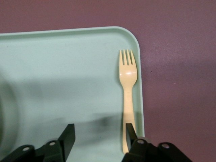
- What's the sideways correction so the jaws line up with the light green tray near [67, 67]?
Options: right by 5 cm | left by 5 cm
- left by 5 cm
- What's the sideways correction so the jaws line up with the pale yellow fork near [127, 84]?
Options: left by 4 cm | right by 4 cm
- right by 4 cm
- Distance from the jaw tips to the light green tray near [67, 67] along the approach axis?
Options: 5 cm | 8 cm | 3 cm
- 3 cm
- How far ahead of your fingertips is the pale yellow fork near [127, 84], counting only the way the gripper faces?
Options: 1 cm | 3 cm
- 3 cm
